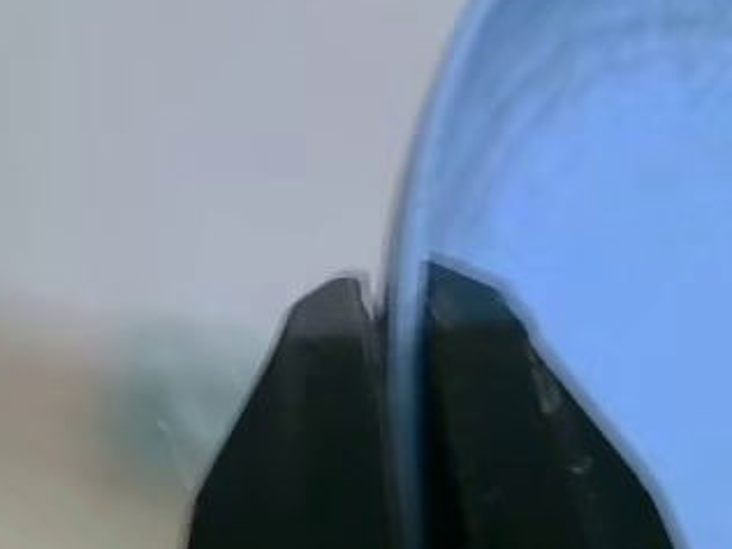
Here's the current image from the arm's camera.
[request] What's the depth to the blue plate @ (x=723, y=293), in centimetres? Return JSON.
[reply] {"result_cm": 14.5}
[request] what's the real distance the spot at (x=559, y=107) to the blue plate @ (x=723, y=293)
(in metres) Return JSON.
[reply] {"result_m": 0.039}
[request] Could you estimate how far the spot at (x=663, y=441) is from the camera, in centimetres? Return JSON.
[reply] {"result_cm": 12.8}
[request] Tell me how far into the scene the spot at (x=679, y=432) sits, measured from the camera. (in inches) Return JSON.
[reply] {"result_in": 5.1}
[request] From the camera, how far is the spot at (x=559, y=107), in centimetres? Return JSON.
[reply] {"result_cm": 13.8}
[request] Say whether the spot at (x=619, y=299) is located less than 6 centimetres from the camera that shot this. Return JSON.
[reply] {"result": false}
